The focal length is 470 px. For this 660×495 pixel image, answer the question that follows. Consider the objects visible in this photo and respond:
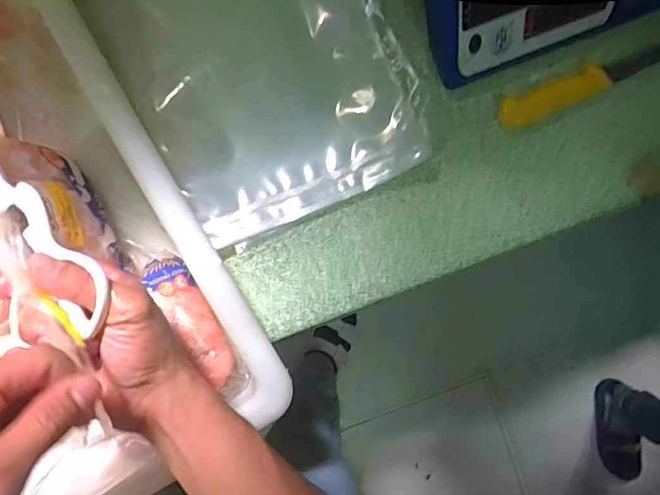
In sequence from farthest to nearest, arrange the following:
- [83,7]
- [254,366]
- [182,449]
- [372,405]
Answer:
[372,405], [83,7], [254,366], [182,449]

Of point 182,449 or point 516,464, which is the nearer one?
point 182,449

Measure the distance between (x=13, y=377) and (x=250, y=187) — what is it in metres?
0.294

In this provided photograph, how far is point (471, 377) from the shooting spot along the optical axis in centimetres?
134.0

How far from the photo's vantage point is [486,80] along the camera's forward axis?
51.9 centimetres

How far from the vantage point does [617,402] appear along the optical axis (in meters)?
1.295

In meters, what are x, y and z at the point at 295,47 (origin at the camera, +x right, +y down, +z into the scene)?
(-0.037, -0.214, 0.508)

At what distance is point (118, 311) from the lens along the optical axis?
0.980ft

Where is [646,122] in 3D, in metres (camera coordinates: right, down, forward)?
(0.347, -0.137, 0.524)

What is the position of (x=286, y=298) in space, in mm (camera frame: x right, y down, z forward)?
(-45, 53, 490)

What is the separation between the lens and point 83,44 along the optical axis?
40.9 centimetres

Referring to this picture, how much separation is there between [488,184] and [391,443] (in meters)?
1.029

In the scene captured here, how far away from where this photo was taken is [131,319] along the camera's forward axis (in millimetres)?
298

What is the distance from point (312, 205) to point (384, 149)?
0.091 m

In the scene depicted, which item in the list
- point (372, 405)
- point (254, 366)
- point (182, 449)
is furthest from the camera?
point (372, 405)

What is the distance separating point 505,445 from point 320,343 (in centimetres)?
63.6

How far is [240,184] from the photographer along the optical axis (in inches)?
19.11

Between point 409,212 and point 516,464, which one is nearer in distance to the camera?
point 409,212

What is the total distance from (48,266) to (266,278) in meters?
0.230

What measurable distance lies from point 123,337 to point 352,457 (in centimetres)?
114.9

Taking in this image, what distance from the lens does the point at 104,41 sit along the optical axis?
18.99 inches

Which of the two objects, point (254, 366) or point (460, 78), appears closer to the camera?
point (254, 366)

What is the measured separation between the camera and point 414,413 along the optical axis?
4.400 feet
